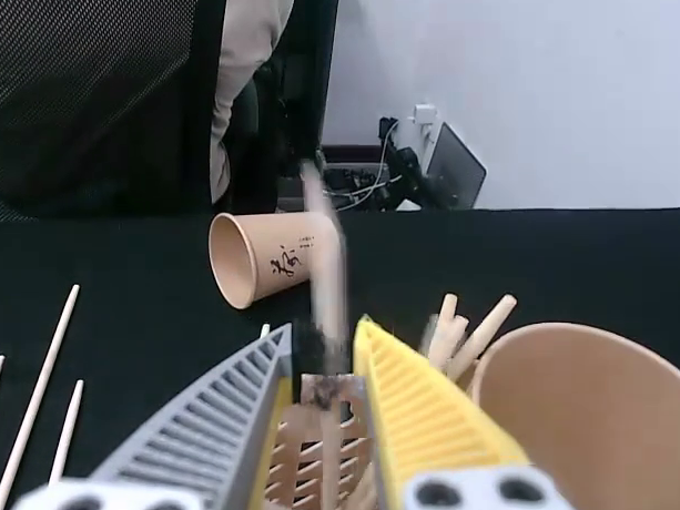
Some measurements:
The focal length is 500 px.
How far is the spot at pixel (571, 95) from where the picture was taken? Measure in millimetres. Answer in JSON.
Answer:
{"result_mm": 871}
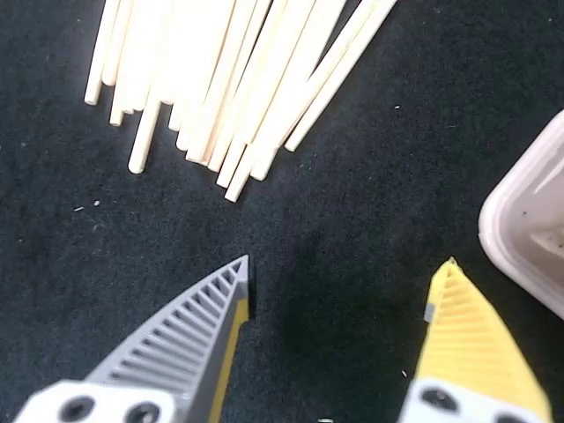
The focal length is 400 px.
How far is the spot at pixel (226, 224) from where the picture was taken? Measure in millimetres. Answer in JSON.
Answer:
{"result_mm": 182}
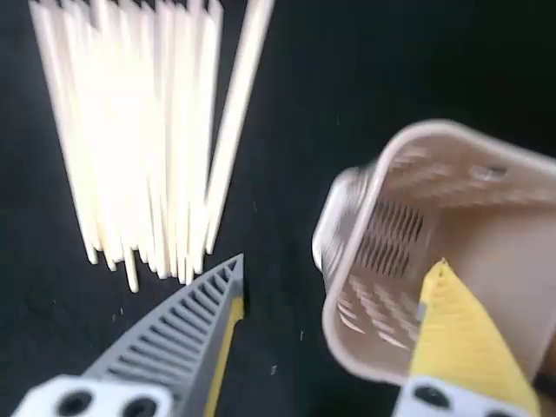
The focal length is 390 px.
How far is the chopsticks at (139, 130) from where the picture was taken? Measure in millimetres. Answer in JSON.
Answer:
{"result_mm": 315}
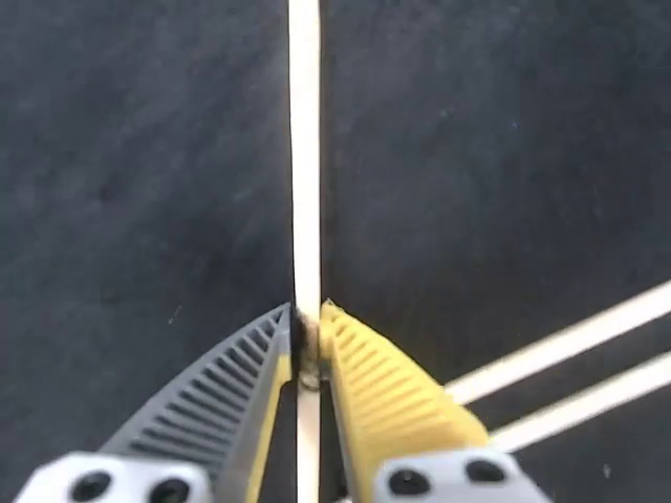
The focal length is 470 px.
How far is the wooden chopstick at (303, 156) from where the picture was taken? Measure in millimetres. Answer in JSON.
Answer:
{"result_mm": 109}
